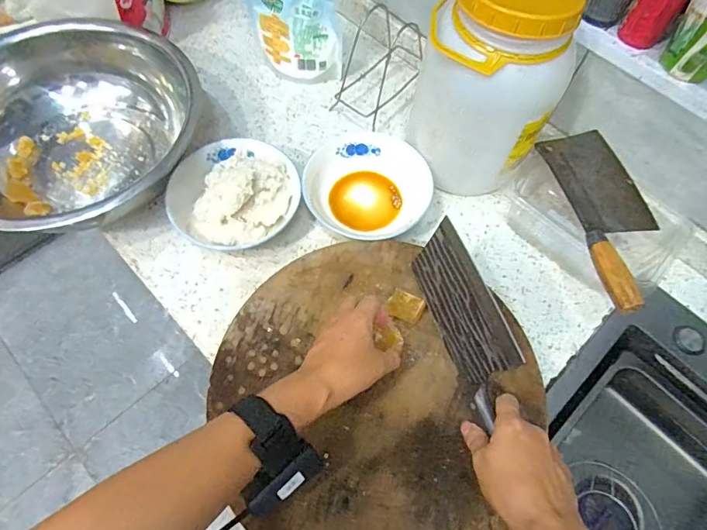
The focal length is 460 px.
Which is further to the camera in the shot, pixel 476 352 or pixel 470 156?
pixel 470 156

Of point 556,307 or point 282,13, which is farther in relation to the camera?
point 282,13

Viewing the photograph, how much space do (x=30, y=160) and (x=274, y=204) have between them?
389 mm

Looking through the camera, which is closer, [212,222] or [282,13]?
[212,222]

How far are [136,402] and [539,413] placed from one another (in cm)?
116.6

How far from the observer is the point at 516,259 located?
0.645 metres

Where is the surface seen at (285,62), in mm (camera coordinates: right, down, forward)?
(-112, -336, 758)

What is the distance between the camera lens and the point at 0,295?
1.413 metres

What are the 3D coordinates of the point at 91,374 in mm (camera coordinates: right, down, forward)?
(-759, 317, 1323)

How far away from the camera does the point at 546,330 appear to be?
601 mm

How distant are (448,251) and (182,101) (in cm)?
44.1

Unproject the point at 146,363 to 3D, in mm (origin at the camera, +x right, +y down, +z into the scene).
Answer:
(-605, 289, 1339)

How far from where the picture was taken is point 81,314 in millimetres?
1411

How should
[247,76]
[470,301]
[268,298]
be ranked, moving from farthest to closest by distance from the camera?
[247,76]
[268,298]
[470,301]

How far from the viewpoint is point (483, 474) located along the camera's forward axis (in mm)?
377

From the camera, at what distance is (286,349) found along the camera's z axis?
0.525 metres

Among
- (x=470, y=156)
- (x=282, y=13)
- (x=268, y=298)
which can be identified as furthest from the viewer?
(x=282, y=13)

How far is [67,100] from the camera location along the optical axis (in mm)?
691

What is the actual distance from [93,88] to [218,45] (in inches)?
9.46

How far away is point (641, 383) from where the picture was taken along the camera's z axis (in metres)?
0.706

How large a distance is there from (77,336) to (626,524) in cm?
142.7

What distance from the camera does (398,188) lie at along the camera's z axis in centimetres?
67.1

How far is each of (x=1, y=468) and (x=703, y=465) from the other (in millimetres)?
1506
